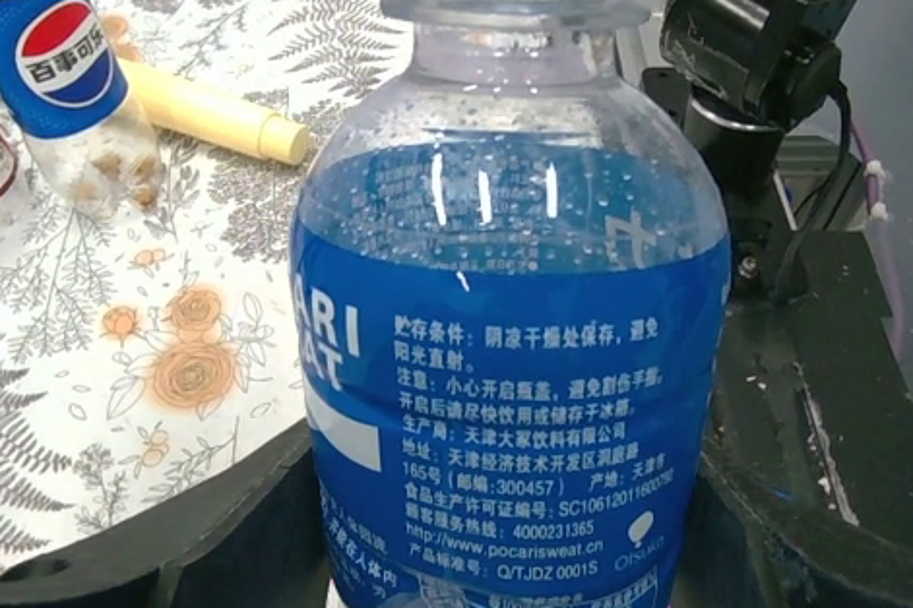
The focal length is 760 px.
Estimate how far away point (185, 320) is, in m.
0.41
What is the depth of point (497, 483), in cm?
9.1
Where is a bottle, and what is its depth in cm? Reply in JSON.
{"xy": [510, 244], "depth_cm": 8.1}
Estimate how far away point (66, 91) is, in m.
0.38
